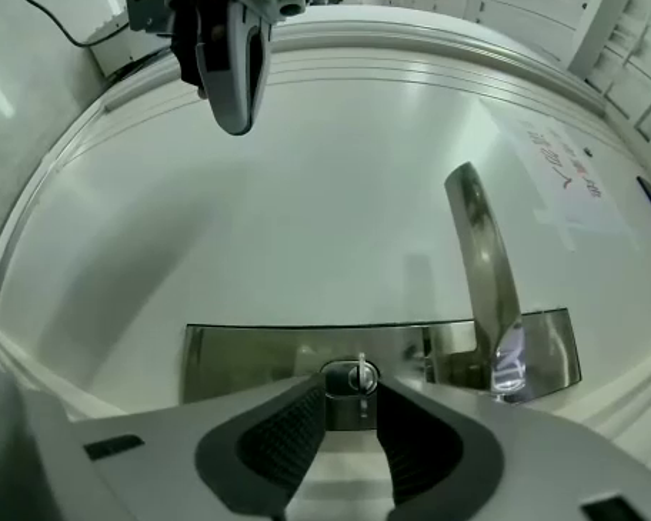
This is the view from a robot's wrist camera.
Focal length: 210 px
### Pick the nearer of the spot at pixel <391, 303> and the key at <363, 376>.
The key at <363, 376>

